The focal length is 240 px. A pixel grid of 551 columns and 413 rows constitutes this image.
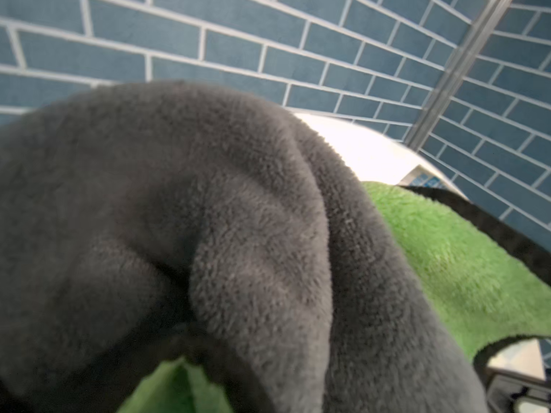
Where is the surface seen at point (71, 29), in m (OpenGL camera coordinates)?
(-0.205, 0.166, -0.246)

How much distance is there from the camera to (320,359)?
0.057 m

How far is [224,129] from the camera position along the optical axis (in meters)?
0.061

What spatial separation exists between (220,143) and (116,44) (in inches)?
11.94

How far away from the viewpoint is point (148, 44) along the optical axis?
0.284 metres

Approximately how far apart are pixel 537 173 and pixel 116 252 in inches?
27.64

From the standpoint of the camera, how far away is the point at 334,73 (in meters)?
0.427

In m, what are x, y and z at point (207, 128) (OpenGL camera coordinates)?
(-0.017, 0.018, -0.061)

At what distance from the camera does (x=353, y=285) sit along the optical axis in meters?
0.065

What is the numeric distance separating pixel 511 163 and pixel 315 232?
66.5 cm

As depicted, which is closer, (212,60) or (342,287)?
(342,287)

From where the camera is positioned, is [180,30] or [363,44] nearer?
[180,30]

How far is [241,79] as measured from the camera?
1.184 ft

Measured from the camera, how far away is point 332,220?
0.225ft

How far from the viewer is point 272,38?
34.6 centimetres

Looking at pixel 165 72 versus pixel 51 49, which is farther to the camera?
pixel 165 72

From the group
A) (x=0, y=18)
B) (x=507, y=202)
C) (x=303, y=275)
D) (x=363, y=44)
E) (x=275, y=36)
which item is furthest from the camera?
(x=507, y=202)

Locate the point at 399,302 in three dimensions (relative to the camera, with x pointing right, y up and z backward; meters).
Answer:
(0.031, -0.023, -0.061)

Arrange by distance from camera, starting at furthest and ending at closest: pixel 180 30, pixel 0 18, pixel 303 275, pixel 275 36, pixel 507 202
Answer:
pixel 507 202
pixel 275 36
pixel 180 30
pixel 0 18
pixel 303 275

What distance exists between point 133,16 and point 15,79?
133mm

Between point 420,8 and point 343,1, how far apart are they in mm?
165

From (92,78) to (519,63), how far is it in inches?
28.76

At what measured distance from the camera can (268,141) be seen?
0.203 feet
